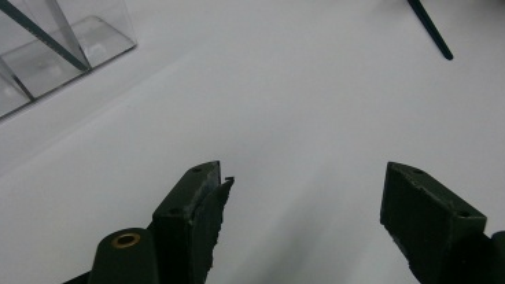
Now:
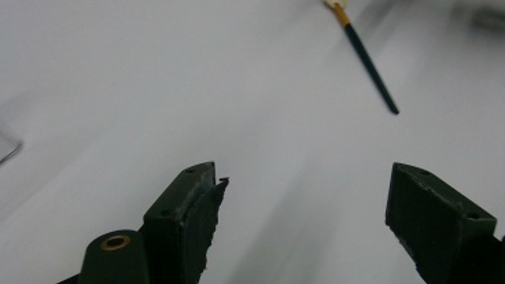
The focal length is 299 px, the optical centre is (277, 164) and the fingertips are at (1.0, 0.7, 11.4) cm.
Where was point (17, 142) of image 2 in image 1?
[134, 42]
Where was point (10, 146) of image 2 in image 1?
[128, 44]
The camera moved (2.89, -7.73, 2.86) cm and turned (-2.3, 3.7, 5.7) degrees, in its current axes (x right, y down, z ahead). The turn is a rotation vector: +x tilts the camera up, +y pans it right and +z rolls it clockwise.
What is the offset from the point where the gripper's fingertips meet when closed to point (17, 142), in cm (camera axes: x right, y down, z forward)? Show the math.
Same point in image 1: (134, 42)
Lens distortion: small
With the camera's turn undone = (134, 42) rotated by (2.3, -3.7, -5.7) degrees = (94, 40)
Shift in y = 40 − 142 = -102 px
Pixels from centre = 40 − 164 = -124 px
Depth = (focal length × move down − pixels from centre × move ahead) / shift = (299 × (-7.73) − (-124) × 2.86) / (-102) = (-2311.27 − (-354.64)) / (-102) = -1956.63 / (-102) = 19.2 cm
Right of the camera ≈ -16.9 cm
Down from the camera ≈ -1.5 cm
From the fingertips = (right, down, depth) − fingertips = (-16.9, -1.5, 19.2) − (1.0, 0.7, 11.4) = (-17.9, -2.2, 7.8) cm
Between the fingers? no
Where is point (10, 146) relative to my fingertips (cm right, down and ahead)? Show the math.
Same point in image 1: (128, 44)
Lens distortion: small
With the camera's turn undone = (128, 44) rotated by (2.3, -3.7, -5.7) degrees = (88, 42)
Shift in y = 42 − 146 = -104 px
Pixels from centre = 42 − 164 = -122 px
Depth = (focal length × move down − pixels from centre × move ahead) / shift = (299 × (-7.73) − (-122) × 2.86) / (-104) = (-2311.27 − (-348.92)) / (-104) = -1962.35 / (-104) = 18.9 cm
Right of the camera ≈ -17.1 cm
Down from the camera ≈ -1.2 cm
From the fingertips = (right, down, depth) − fingertips = (-17.1, -1.2, 18.9) − (1.0, 0.7, 11.4) = (-18.1, -1.9, 7.5) cm
Between the fingers? no
